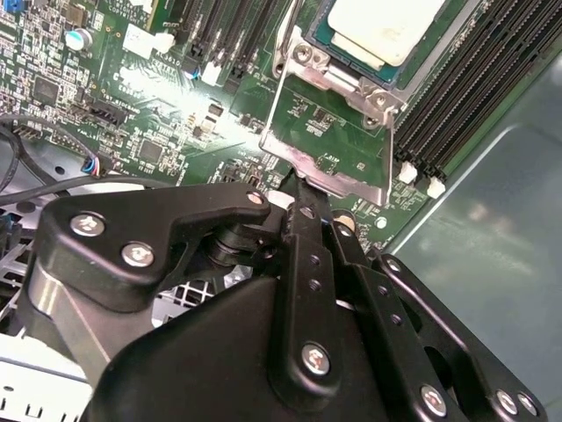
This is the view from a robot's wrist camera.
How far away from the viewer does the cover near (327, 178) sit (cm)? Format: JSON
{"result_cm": 15.6}
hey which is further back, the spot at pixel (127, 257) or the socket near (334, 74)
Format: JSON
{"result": "socket near (334, 74)"}
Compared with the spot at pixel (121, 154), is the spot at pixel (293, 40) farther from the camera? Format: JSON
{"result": false}
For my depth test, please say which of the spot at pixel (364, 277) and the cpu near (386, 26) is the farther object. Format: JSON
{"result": "cpu near (386, 26)"}
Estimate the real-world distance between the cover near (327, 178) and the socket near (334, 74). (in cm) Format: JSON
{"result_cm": 5.5}
